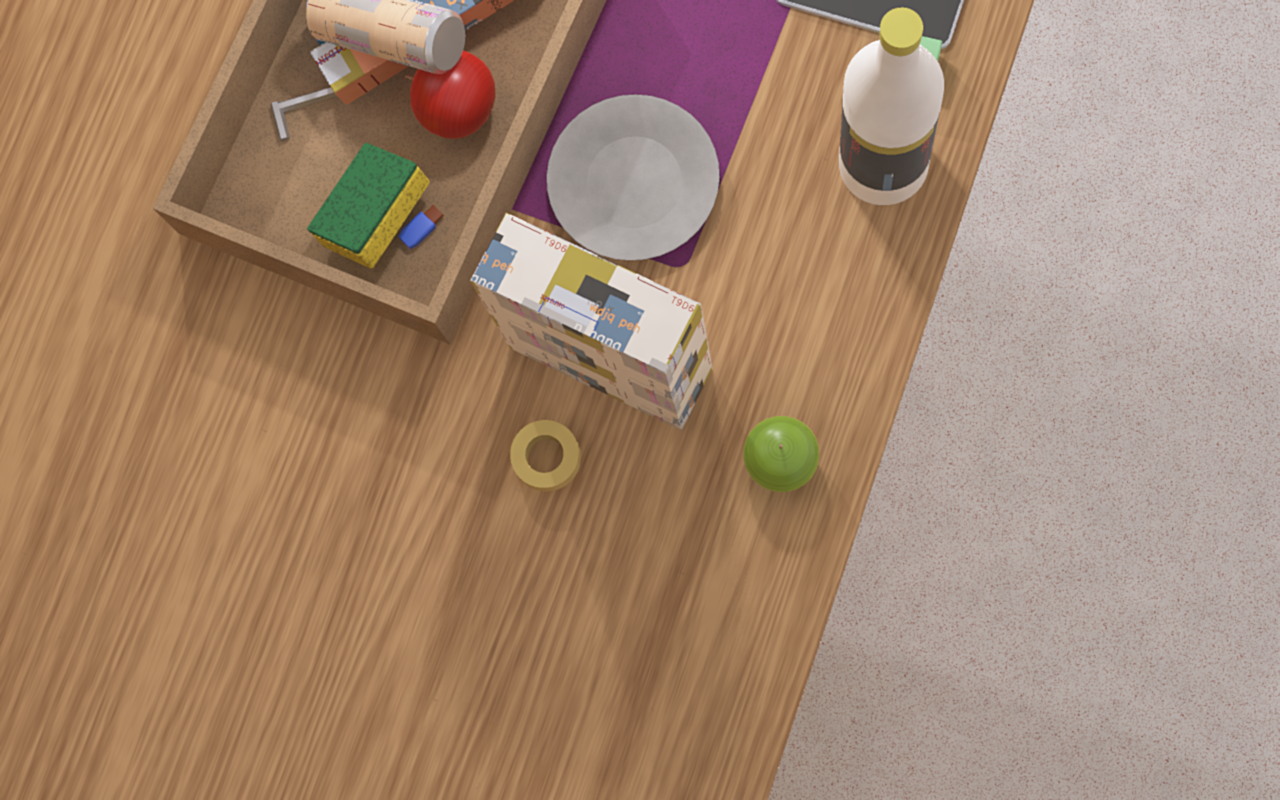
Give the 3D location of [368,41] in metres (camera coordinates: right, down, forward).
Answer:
(-0.224, -0.296, 1.708)

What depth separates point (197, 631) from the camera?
171.6cm

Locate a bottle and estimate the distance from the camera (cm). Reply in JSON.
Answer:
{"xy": [890, 112], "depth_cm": 154.9}

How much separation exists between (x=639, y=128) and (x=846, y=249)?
8.10 inches

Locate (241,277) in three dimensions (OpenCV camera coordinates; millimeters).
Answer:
(-343, -105, 1777)

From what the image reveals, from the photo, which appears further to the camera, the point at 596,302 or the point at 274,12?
the point at 274,12

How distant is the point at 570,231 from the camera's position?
68.62 inches

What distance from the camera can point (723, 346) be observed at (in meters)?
1.733

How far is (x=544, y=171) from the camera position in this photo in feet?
5.825

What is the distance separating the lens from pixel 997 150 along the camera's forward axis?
8.283ft

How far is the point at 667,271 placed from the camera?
1.750 meters

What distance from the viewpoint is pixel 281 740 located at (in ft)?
5.553

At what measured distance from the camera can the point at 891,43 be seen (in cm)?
146.0

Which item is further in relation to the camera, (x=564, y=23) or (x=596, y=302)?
(x=564, y=23)

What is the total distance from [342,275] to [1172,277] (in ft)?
3.877

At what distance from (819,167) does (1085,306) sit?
0.817 metres

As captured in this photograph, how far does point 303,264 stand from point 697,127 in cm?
35.1

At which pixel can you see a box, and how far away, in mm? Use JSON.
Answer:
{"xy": [595, 320], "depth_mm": 1520}
